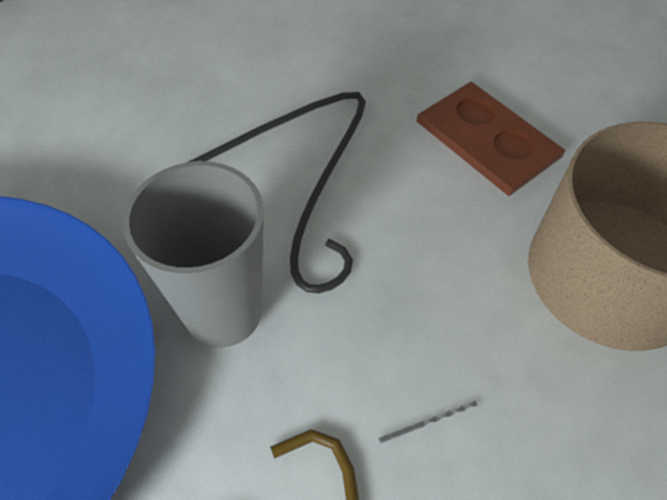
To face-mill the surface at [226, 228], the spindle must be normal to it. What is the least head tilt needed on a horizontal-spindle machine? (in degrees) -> 6 degrees
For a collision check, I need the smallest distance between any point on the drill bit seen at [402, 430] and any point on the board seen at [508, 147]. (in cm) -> 16cm
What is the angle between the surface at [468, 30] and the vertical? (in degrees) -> 90 degrees
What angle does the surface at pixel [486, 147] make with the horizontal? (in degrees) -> 0 degrees
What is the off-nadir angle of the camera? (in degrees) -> 33 degrees
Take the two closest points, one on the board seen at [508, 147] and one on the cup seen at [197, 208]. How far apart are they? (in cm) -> 18cm
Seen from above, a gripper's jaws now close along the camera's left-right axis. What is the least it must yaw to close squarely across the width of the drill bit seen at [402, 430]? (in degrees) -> 68 degrees
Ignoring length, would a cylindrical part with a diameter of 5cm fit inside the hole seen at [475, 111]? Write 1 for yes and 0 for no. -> 0
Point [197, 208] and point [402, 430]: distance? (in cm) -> 17cm
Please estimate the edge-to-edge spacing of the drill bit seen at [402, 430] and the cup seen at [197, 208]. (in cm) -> 10cm
